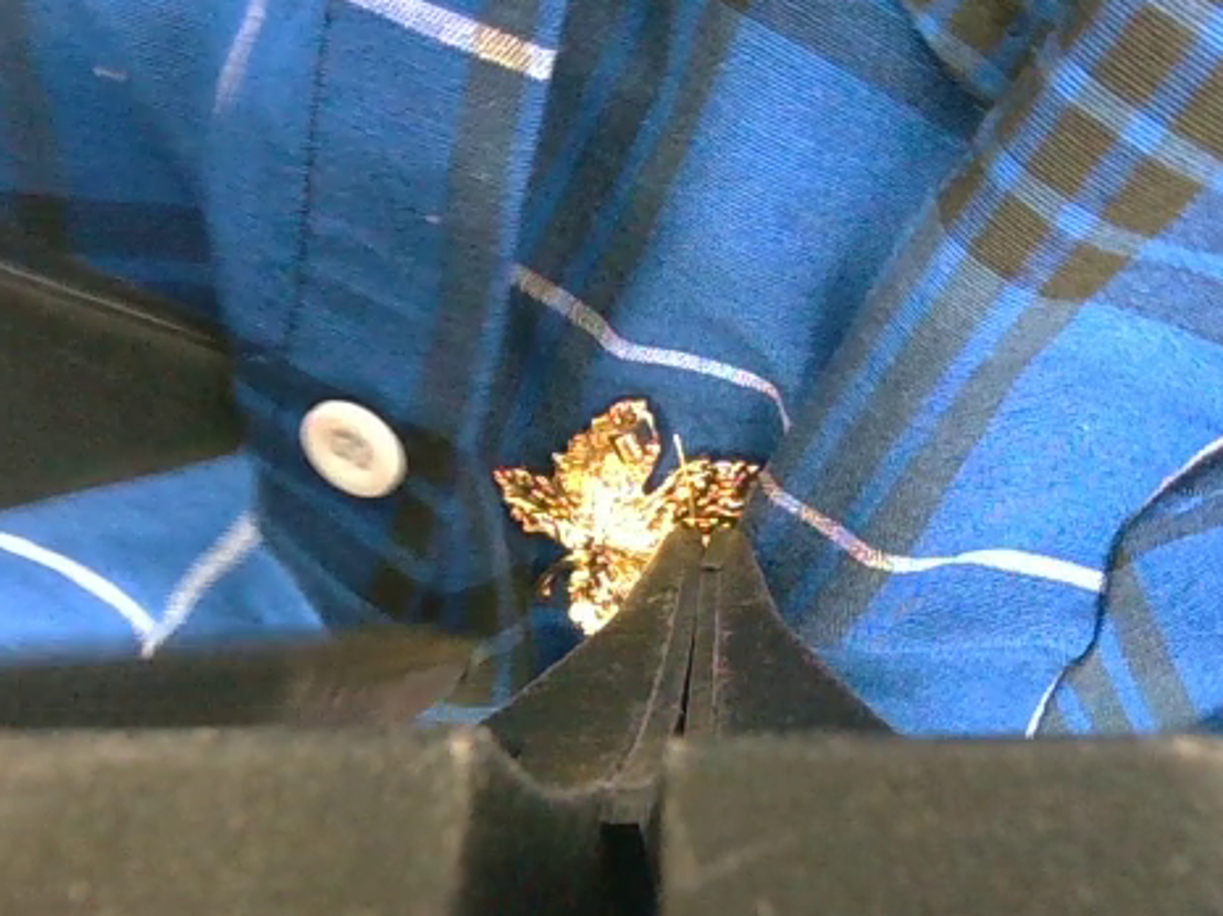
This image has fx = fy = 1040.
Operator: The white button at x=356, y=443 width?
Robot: 1.5 centimeters
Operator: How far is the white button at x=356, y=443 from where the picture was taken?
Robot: 13.0 centimeters
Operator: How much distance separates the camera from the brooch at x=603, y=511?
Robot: 14.5 centimeters
